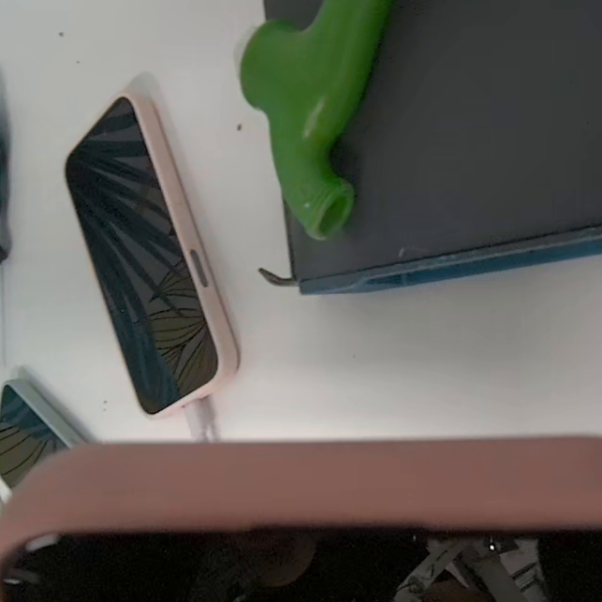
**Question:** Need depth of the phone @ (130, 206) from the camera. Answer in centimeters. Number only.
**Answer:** 33.3

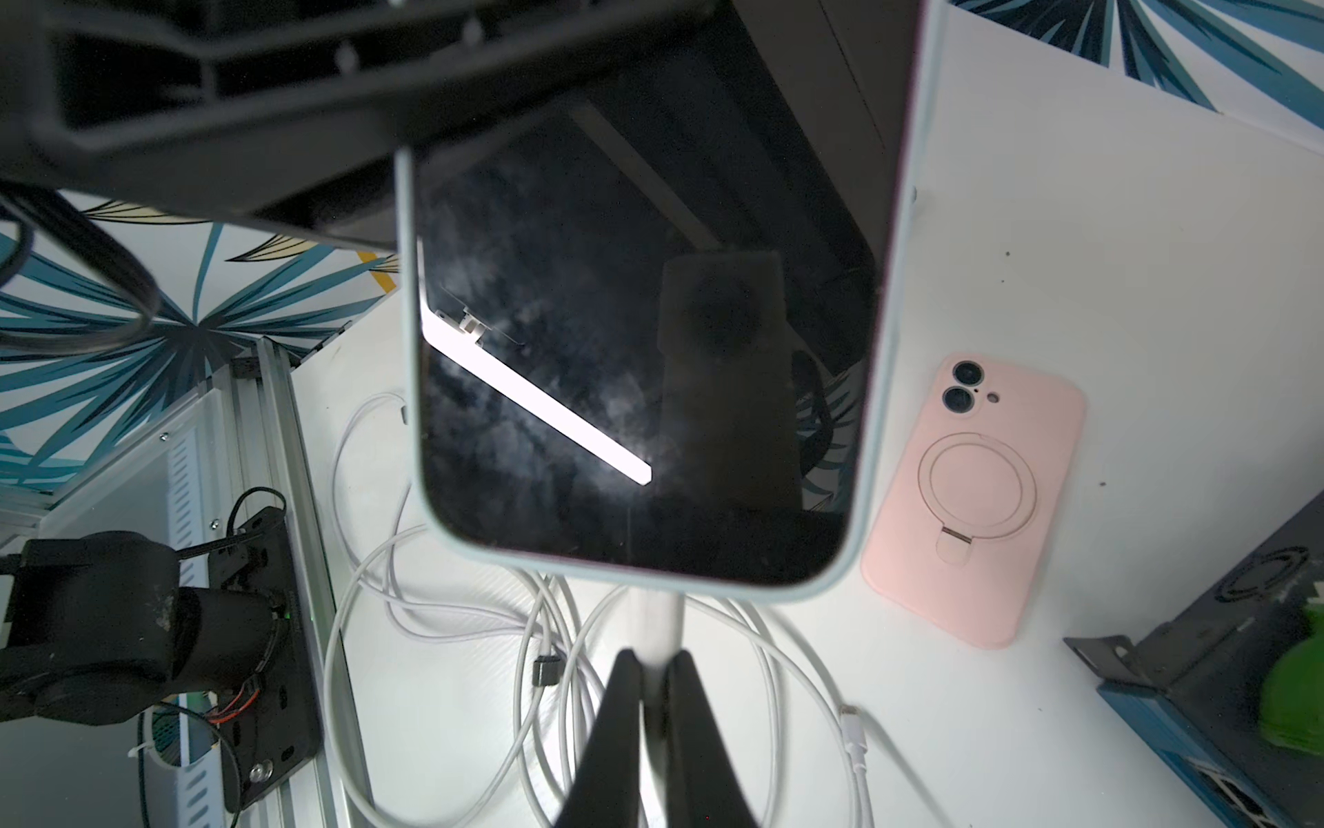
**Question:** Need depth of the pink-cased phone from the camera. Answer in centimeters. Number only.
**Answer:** 26.0

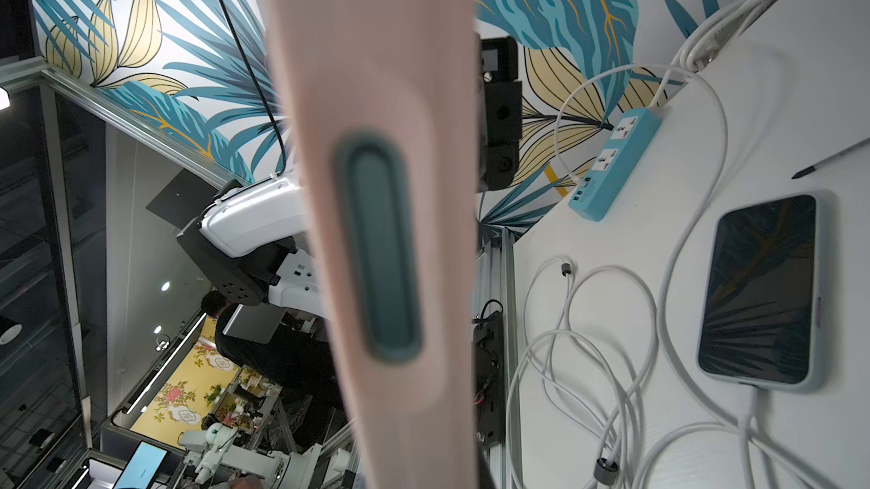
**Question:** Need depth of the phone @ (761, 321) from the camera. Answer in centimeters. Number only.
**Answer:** 26.2

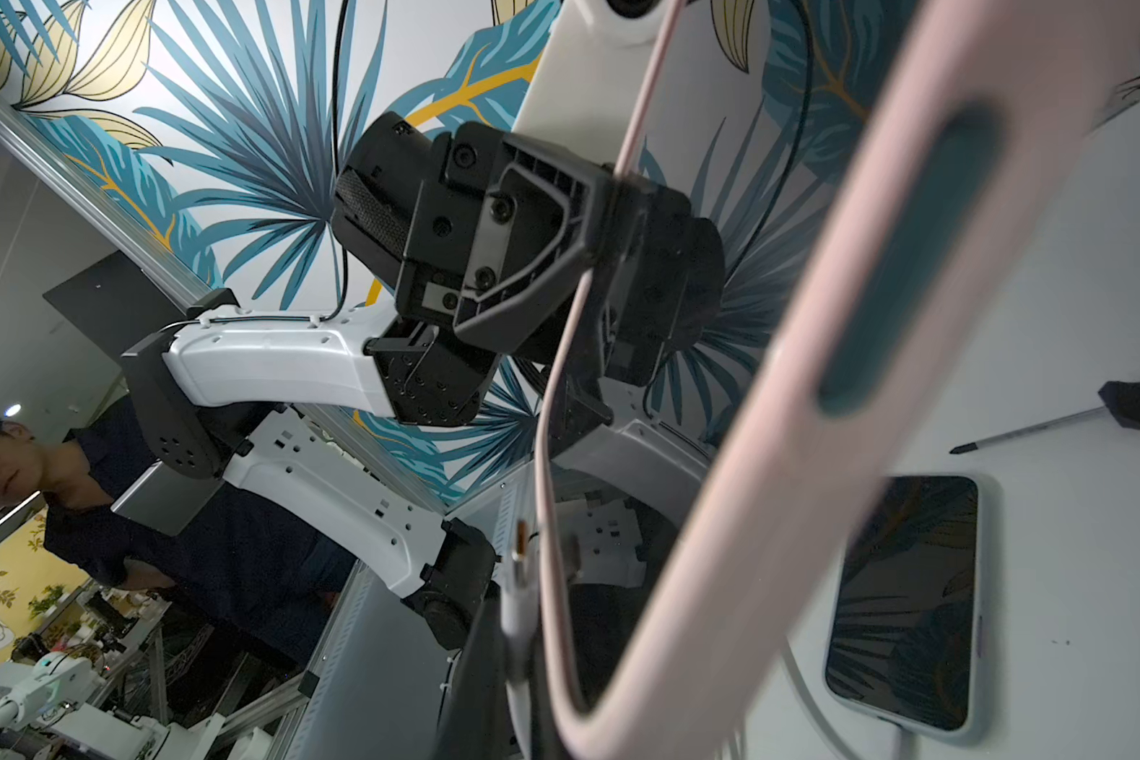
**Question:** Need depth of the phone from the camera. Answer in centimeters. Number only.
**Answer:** 28.6

